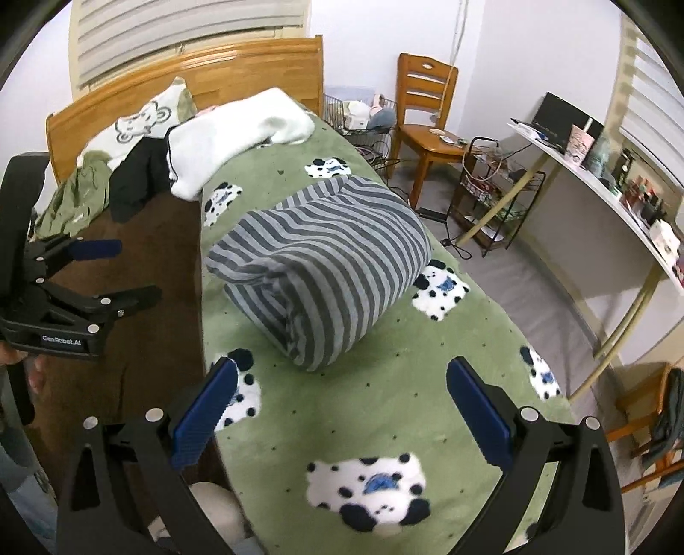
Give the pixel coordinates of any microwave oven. I can't tell, because I don't see any microwave oven.
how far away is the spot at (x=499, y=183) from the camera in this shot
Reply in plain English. About 1.148 m from the camera.
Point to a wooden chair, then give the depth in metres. (x=426, y=138), 1.196 m
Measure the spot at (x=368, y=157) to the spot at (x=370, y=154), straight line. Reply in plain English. Just about 0.043 m.
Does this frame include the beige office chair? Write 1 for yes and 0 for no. 0
